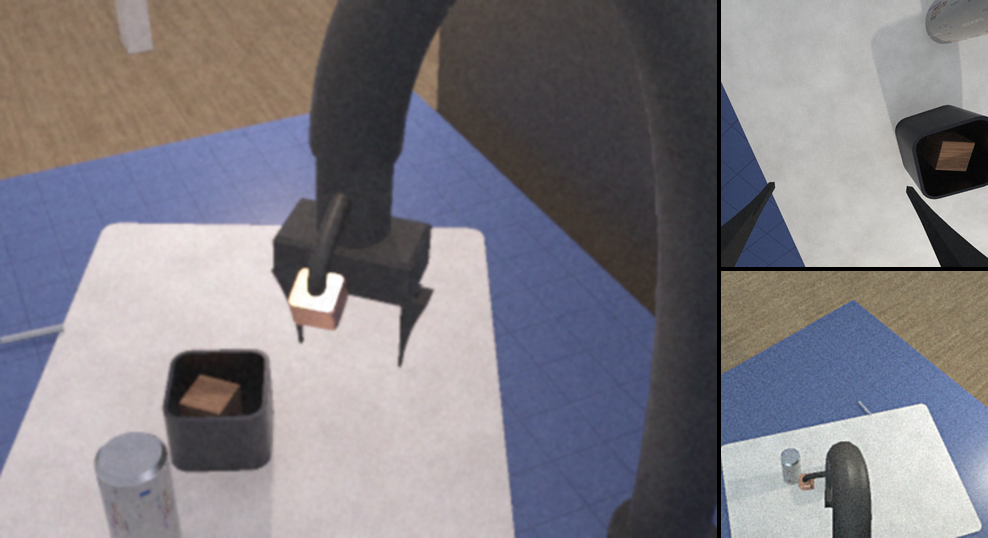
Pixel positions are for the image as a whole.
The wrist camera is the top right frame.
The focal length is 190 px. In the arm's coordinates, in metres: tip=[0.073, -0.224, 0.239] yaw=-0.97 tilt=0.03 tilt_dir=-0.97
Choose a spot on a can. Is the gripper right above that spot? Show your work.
Can: pixel (967, 18)
Going straight down, the gripper lands at: (837, 117)
Error right in the picture ≈ 0.106 m
Error up in the picture ≈ 0.105 m
Picture right, in the arm's axes = (cos(yaw), sin(yaw)) = (cos(-0.97), sin(-0.97)) = (0.565, -0.825)
Picture up, in the arm's axes = (-sin(yaw), cos(yaw)) = (0.825, 0.565)
Move = error right × picture right + error up × picture up = 0.106 × (0.565, -0.825) + 0.105 × (0.825, 0.565) = (0.147, -0.028) m
New position = tip + move = (0.073, -0.224) + (0.147, -0.028) = (0.220, -0.252) m
Distance to move = √(0.147² + (-0.028)²) = 0.150 m
Lined up (within 0.02 m)? 0.150 ≥ 0.02, so no
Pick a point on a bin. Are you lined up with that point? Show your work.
Bin: pixel (947, 179)
Going straight down, the gripper lands at: (837, 117)
Error right in the picture ≈ 0.147 m
Error up in the picture ≈ -0.073 m
Picture right, in the arm's axes = (cos(yaw), sin(yaw)) = (cos(-0.97), sin(-0.97)) = (0.565, -0.825)
Picture up, in the arm's axes = (-sin(yaw), cos(yaw)) = (0.825, 0.565)
Move = error right × picture right + error up × picture up = 0.147 × (0.565, -0.825) + (-0.073) × (0.825, 0.565) = (0.023, -0.163) m
New position = tip + move = (0.073, -0.224) + (0.023, -0.163) = (0.096, -0.387) m
Distance to move = √(0.023² + (-0.163)²) = 0.165 m
Lined up (within 0.02 m)? 0.165 ≥ 0.02, so no
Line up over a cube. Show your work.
Cube: pixel (948, 151)
Going straight down, the gripper lands at: (837, 117)
Error right in the picture ≈ 0.137 m
Error up in the picture ≈ -0.030 m
Picture right, in the arm's axes = (cos(yaw), sin(yaw)) = (cos(-0.97), sin(-0.97)) = (0.565, -0.825)
Picture up, in the arm's axes = (-sin(yaw), cos(yaw)) = (0.825, 0.565)
Move = error right × picture right + error up × picture up = 0.137 × (0.565, -0.825) + (-0.030) × (0.825, 0.565) = (0.053, -0.130) m
New position = tip + move = (0.073, -0.224) + (0.053, -0.130) = (0.126, -0.354) m
Distance to move = √(0.053² + (-0.130)²) = 0.140 m
Lined up to begin with (within 0.02 m)? 0.140 ≥ 0.02, so no
